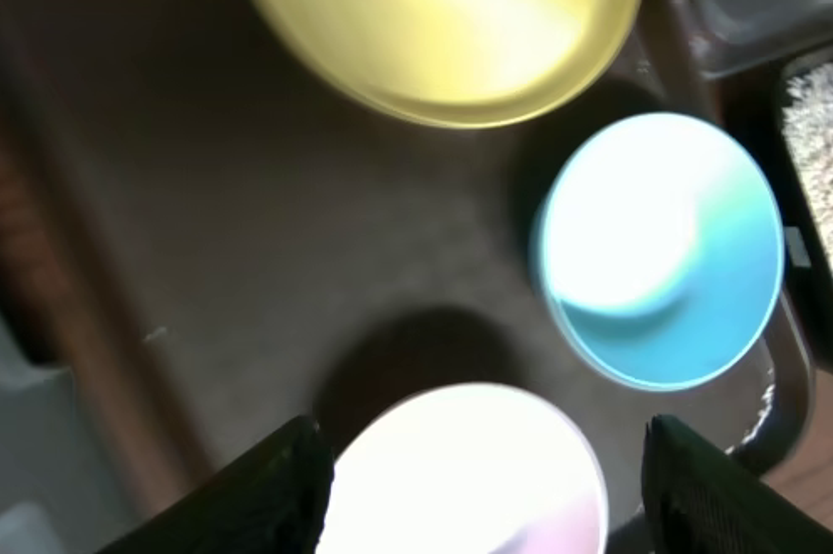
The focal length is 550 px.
To line up with the light blue bowl at pixel [662, 343], should the gripper sidestep left or right?
A. right
B. left
Answer:
A
For the gripper to reach the yellow plate at pixel [461, 36], is the correct image-space direction down or up?
A. up
B. down
Answer:
A
right or left: where does the yellow plate at pixel [461, 36] have to go to get to the light blue bowl at pixel [662, 343]?
A. left
B. right
Answer:
B
After the gripper moves 10 in in its pointing direction, are the fingertips short of the point level with the light blue bowl at pixel [662, 343]?
A. No
B. Yes
Answer:
A
